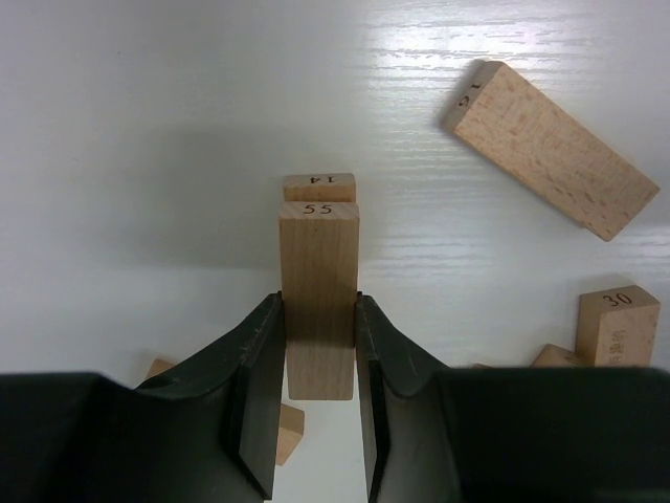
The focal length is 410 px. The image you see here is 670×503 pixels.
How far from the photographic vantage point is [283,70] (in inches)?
5.19

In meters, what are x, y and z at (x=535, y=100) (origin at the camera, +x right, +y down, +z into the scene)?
(0.061, -0.047, 0.126)

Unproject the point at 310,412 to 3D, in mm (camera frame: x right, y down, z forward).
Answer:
(-14, 78, 199)

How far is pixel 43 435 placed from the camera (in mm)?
31

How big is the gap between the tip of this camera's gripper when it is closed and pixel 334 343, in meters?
0.015

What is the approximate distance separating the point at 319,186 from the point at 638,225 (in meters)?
0.128

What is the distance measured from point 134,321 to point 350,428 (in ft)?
0.375

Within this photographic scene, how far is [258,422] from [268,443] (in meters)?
0.016

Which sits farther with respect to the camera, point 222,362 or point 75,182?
point 75,182

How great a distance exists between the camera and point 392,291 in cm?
17.1

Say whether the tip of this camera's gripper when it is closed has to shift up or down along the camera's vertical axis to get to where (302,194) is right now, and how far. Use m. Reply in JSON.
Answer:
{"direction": "up", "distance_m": 0.038}

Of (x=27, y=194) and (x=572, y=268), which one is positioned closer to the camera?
(x=27, y=194)

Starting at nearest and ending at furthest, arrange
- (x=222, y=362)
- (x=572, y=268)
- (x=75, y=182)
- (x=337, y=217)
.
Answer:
(x=222, y=362) < (x=337, y=217) < (x=75, y=182) < (x=572, y=268)

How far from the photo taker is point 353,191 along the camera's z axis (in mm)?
137

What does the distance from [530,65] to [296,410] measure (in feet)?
0.568

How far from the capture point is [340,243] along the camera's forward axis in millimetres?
125

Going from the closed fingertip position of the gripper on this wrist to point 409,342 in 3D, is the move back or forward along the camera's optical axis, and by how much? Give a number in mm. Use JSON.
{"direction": "back", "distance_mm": 53}

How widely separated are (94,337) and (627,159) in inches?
8.83

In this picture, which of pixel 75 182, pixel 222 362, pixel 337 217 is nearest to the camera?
pixel 222 362

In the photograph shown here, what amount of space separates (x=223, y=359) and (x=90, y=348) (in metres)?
0.126

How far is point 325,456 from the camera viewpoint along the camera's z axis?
0.214 meters

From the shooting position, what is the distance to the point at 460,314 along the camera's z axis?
0.177m

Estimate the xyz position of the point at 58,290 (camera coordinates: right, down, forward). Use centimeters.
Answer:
(-11.4, 1.6, 16.5)

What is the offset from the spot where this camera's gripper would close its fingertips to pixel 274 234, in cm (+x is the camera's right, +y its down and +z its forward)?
(-1.8, -2.5, 0.8)

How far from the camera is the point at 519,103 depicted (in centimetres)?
12.6

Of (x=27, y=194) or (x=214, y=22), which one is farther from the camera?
(x=27, y=194)

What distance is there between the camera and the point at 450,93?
137mm
